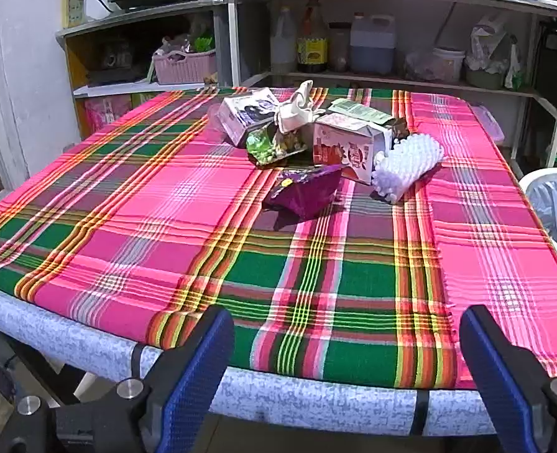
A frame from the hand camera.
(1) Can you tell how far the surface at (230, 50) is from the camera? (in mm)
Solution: 1076 millimetres
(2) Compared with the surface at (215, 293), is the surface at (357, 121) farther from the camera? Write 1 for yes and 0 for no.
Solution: 1
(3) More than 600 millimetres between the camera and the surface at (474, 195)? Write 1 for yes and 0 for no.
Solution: 0
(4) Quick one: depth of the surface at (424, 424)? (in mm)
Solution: 172 millimetres
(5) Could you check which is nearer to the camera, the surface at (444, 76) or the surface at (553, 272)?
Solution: the surface at (553, 272)
